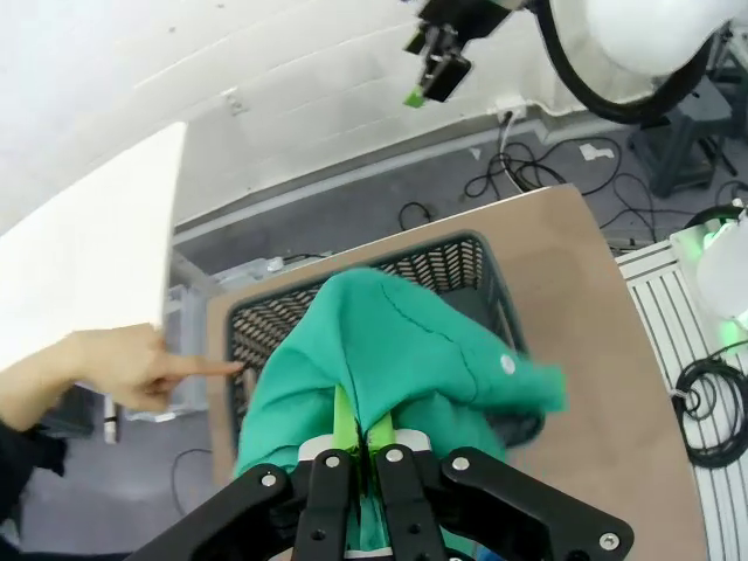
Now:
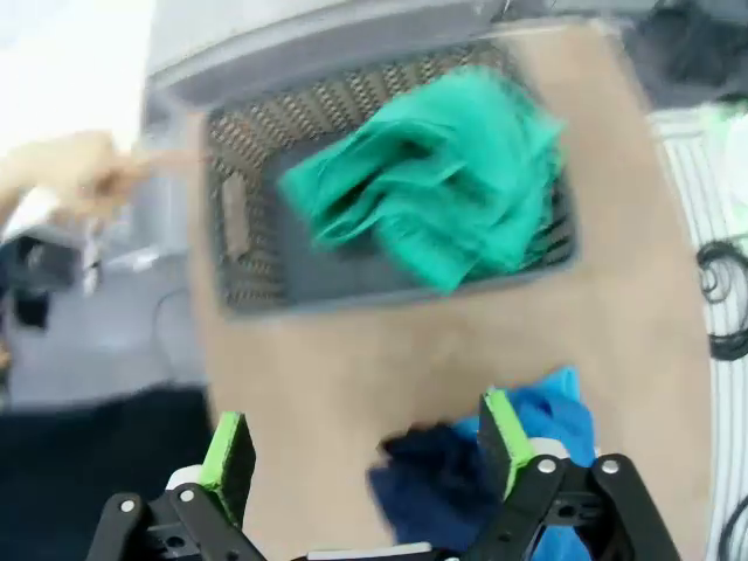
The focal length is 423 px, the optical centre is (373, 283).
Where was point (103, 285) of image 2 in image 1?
[123, 436]
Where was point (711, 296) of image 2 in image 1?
[696, 413]
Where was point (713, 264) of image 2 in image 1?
[695, 385]
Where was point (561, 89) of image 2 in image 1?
[533, 260]
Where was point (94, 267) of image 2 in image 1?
[113, 417]
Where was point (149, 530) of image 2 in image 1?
on the gripper
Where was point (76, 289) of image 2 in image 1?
[96, 437]
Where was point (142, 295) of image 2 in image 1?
[160, 448]
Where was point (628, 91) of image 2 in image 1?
[594, 249]
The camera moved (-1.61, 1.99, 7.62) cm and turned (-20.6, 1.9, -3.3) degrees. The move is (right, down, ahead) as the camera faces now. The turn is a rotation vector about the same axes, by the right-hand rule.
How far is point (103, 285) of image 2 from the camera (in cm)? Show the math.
Match in image 1: (123, 436)
Lens distortion: too large to triangulate
Estimated depth ≈ 164.3 cm
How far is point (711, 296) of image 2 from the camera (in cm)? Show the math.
Match in image 1: (696, 413)
Lens distortion: too large to triangulate
Estimated depth ≈ 47.9 cm
